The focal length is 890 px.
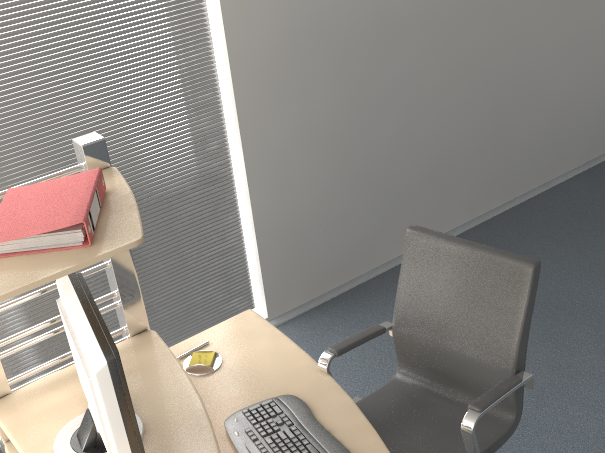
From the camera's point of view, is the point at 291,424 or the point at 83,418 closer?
the point at 83,418

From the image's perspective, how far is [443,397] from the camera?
305 centimetres

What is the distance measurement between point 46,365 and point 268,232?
1.63 metres

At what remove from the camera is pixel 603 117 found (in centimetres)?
554

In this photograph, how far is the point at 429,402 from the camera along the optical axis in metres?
3.03

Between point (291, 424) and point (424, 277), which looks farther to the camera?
point (424, 277)

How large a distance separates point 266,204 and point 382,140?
0.73 meters

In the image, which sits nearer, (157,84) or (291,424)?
(291,424)

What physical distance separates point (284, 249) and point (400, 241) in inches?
30.9

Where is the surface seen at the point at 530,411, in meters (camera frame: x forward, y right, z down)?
(3.66, 0.96, 0.78)

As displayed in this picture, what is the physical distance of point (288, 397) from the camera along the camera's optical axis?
2750mm

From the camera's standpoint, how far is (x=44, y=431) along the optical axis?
8.26 ft

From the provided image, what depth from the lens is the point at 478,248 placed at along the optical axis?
284cm

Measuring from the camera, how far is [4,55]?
10.8 ft

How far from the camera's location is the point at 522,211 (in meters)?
5.18

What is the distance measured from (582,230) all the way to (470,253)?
2.30 metres

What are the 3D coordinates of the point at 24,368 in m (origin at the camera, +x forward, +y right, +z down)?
(3.76, -1.17, 0.60)

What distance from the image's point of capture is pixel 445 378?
305 cm

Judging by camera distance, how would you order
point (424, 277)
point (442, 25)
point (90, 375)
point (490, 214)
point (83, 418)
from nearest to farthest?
point (90, 375)
point (83, 418)
point (424, 277)
point (442, 25)
point (490, 214)

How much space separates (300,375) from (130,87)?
146 centimetres

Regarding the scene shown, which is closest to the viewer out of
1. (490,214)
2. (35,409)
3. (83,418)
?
(83,418)

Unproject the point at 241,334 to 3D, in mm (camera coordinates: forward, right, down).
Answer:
(3107, -213, 379)

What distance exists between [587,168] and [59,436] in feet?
13.4
